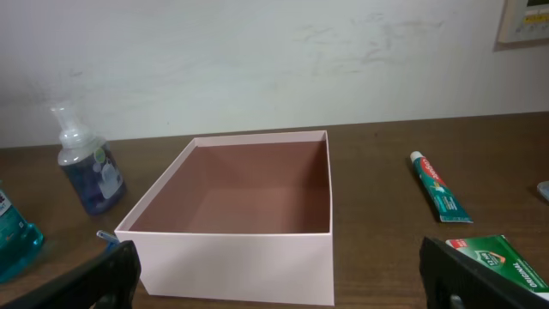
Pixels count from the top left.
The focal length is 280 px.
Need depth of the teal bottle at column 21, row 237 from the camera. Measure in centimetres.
35.2 centimetres

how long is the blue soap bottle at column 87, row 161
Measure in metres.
0.165 metres

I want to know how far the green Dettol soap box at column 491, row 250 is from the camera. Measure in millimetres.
254 millimetres

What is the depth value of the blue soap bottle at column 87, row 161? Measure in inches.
15.9 inches

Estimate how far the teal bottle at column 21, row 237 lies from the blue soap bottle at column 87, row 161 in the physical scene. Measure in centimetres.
11.9 centimetres

